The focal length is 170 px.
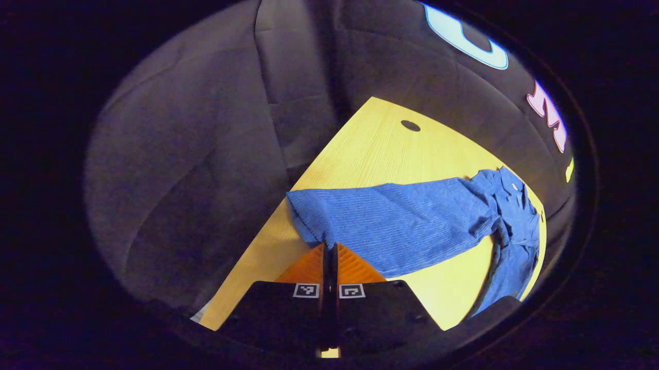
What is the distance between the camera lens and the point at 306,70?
1.246 feet

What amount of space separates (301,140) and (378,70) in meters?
0.424

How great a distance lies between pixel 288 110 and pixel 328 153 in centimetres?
39.2

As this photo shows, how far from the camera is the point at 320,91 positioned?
468mm

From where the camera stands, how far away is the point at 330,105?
20.60 inches

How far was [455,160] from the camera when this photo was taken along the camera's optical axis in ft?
0.913

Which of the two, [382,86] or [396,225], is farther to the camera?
[382,86]

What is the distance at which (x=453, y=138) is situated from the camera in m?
0.336

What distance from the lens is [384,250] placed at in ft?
0.510

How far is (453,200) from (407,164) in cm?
10.3

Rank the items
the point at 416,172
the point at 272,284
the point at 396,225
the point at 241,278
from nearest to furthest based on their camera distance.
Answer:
the point at 272,284, the point at 241,278, the point at 396,225, the point at 416,172

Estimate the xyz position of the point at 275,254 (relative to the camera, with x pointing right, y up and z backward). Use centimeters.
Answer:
(-5.5, -7.5, -15.1)

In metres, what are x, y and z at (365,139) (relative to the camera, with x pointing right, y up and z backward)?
(0.065, 0.104, -0.283)

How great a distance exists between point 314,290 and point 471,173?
15.01 inches

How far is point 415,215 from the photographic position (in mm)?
185

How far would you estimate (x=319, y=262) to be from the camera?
102mm

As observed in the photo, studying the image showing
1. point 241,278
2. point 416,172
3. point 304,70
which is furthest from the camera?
point 304,70

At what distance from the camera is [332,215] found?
17.8 centimetres

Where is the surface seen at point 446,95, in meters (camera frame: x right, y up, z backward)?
(0.330, 0.303, -0.305)

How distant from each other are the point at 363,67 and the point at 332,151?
0.360 m

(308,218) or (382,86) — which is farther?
(382,86)

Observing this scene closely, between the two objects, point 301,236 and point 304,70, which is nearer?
point 301,236

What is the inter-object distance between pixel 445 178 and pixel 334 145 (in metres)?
0.206
